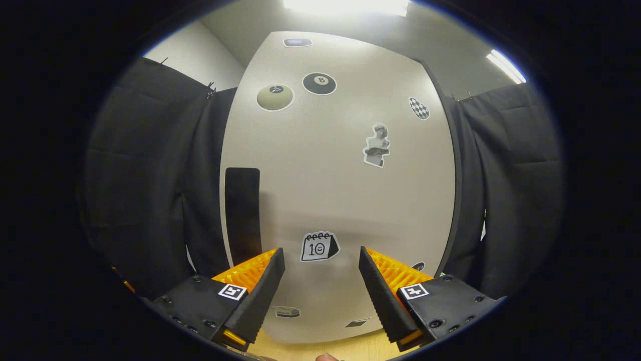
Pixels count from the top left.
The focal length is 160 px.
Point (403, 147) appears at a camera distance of 19.0 centimetres.
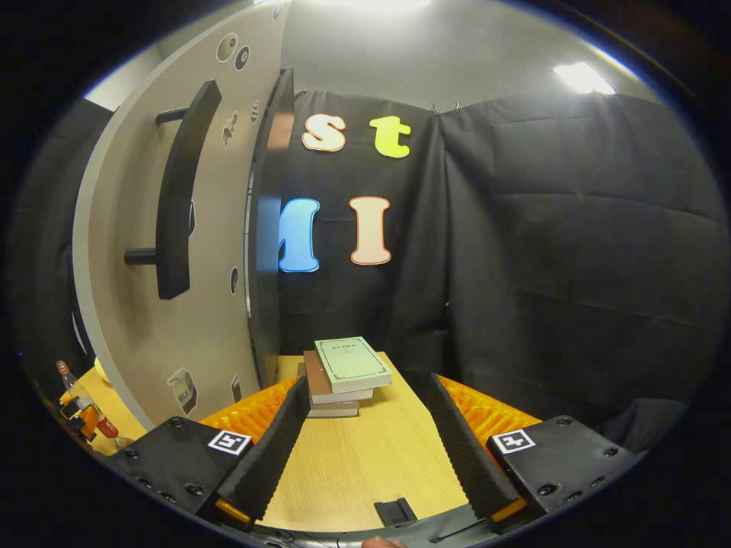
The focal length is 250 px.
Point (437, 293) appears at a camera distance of 93.3 centimetres.
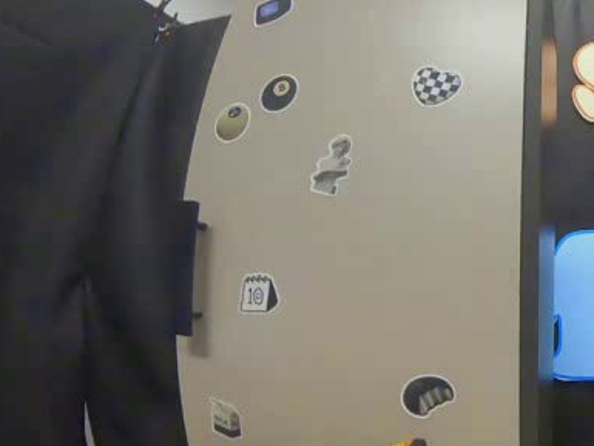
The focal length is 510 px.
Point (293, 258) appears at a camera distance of 45.3 centimetres.
